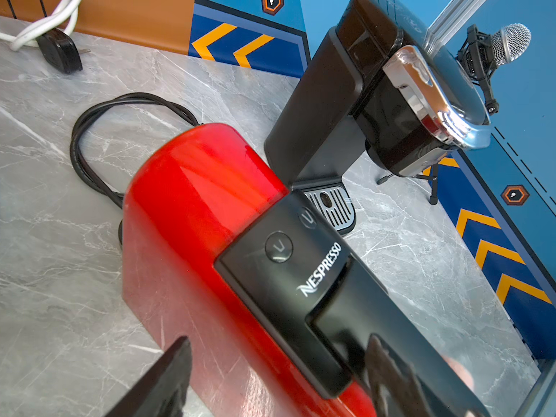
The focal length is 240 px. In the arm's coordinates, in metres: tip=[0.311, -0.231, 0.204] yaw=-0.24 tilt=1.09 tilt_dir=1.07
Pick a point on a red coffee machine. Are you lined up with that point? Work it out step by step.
Red coffee machine: at (312, 341)
Spot straight below the gripper: (280, 347)
Offset right in the image: about 0.009 m
Offset up in the image: about 0.002 m
Image right, in the arm's axes = (cos(yaw), sin(yaw)) = (cos(-0.24), sin(-0.24)) = (0.971, -0.238)
Image up, in the arm's axes = (-sin(yaw), cos(yaw)) = (0.238, 0.971)
Move = offset right * image right + offset up * image up = 0.009 * (0.971, -0.238) + 0.002 * (0.238, 0.971) = (0.009, 0.000) m
Goal = tip + move = (0.311, -0.231) + (0.009, 0.000) = (0.320, -0.231) m
Length of the move = sqrt(0.009^2 + 0.000^2) = 0.009 m
Lined up (within 0.02 m)? 0.009 < 0.02, so yes
